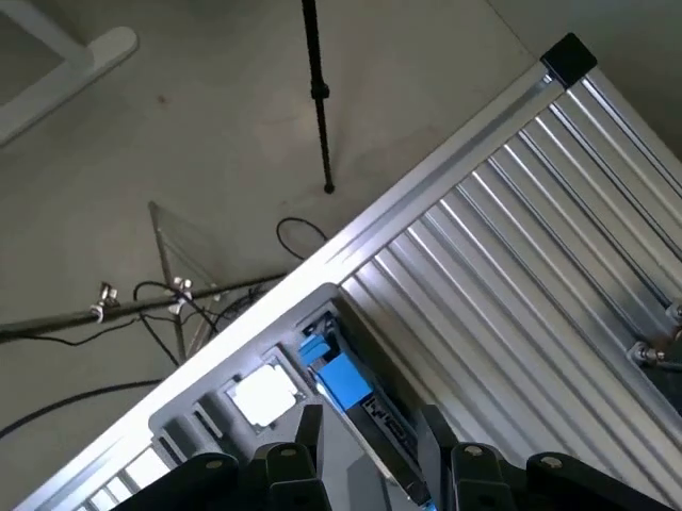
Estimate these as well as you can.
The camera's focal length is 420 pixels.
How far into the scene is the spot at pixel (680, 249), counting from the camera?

385 mm.

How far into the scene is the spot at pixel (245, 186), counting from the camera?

1241 mm.

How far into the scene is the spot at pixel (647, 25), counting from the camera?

916 mm.

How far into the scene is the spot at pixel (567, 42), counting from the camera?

387 mm.

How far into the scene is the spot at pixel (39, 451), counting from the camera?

1210 mm.

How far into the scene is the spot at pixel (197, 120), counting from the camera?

1249 mm.

